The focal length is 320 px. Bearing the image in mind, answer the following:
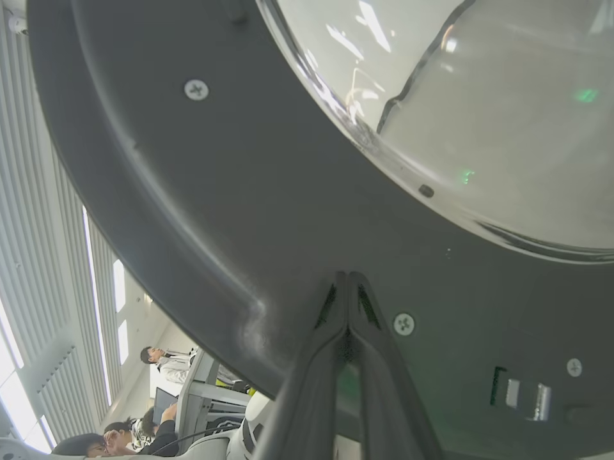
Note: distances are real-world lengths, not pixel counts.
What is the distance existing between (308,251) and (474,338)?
0.193 ft

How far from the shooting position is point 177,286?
84 millimetres

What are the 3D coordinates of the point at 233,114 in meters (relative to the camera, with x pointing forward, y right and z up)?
(0.098, -0.022, 0.035)

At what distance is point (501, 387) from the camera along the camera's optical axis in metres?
0.093

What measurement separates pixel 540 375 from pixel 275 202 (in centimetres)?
10.2

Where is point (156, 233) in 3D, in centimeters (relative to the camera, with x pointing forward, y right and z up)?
(8.6, -3.8, -0.1)

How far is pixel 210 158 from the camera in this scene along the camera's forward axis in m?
0.093

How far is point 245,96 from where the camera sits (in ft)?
0.330

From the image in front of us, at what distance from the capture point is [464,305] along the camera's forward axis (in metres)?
0.098

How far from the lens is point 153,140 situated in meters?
0.090

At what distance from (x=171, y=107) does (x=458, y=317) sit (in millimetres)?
106

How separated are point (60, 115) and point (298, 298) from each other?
0.080m

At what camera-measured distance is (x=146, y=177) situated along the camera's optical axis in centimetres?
8.8

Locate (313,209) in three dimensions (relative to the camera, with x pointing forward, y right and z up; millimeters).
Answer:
(97, 2, 6)

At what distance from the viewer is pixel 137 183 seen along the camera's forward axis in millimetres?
88

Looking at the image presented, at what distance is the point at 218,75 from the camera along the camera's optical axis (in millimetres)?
100

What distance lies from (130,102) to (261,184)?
42 millimetres
